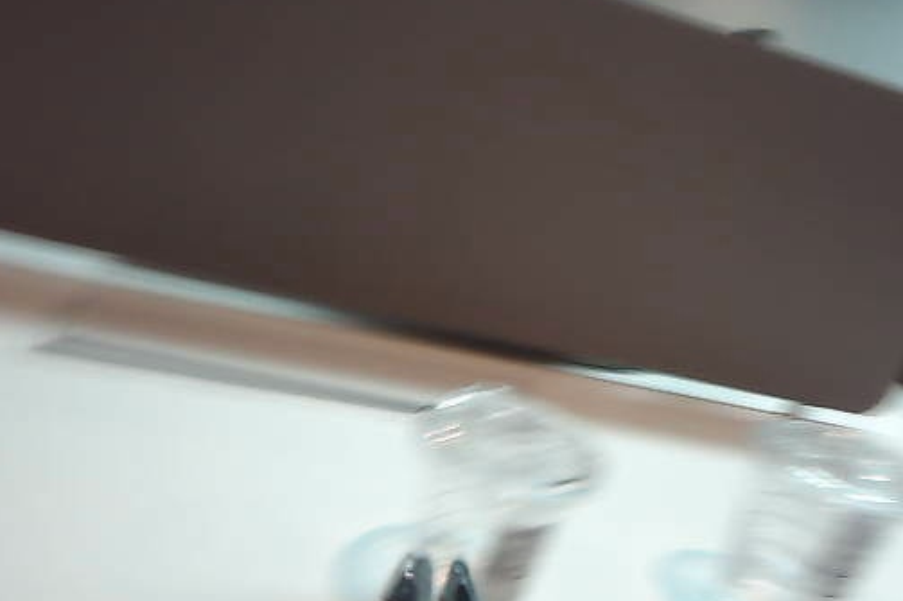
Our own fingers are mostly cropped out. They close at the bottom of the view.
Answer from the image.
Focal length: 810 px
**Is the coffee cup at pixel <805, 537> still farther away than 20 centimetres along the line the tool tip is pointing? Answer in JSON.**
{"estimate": true}

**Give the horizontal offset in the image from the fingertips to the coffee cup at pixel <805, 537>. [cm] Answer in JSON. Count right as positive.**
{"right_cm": 16.2}

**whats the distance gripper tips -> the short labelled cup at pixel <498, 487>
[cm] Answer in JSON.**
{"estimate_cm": 30.0}

